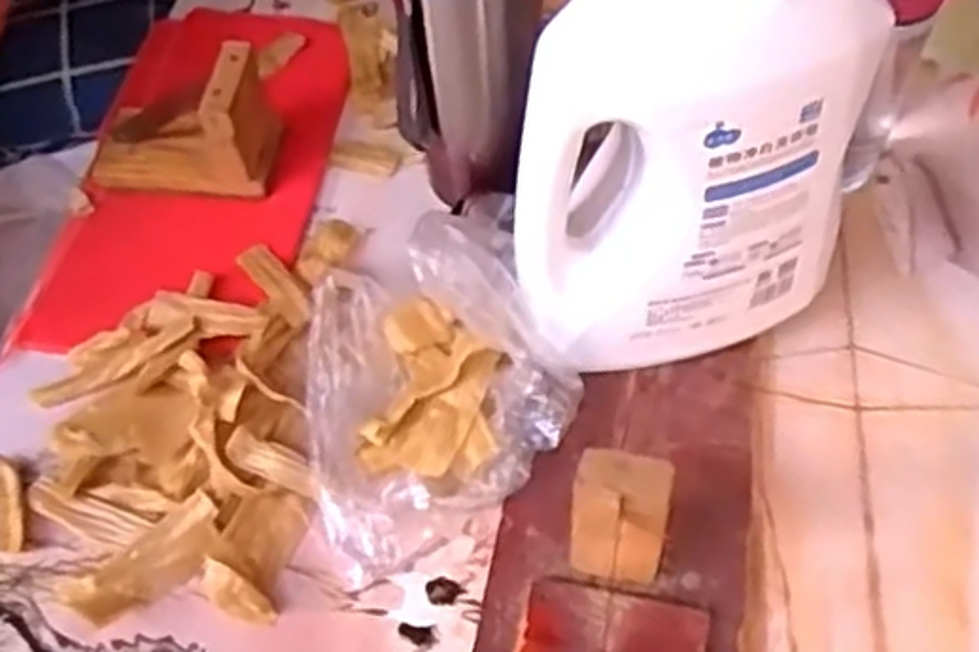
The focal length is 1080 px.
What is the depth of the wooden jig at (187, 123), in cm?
67.9
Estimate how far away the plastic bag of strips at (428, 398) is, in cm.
54.0
